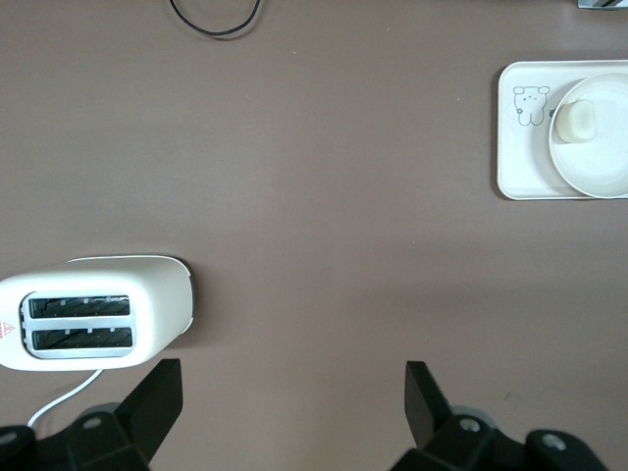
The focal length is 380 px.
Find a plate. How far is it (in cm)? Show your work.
Position in the image: (601, 165)
Opposite edges: (588, 78), (588, 195)
Apparent span = 195 − 78 = 117 px
Actual span ≈ 18.9 cm
Distance from the camera = focal length × actual span ÷ apparent span = 380 × 18.9 ÷ 117 = 61.4 cm
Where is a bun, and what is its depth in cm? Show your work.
Position in the image: (574, 120)
Opposite edges: (573, 102), (576, 142)
Apparent span = √((576 − 573)² + (142 − 102)²) = 40 px
Actual span ≈ 6.1 cm
Distance from the camera = focal length × actual span ÷ apparent span = 380 × 6.1 ÷ 40 = 58.0 cm
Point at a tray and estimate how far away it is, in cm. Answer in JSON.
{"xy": [515, 167], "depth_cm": 62.9}
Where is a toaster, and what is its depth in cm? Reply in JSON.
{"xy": [157, 309], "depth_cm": 50.7}
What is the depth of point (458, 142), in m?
0.628
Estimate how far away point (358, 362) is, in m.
0.652
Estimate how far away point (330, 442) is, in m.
0.661
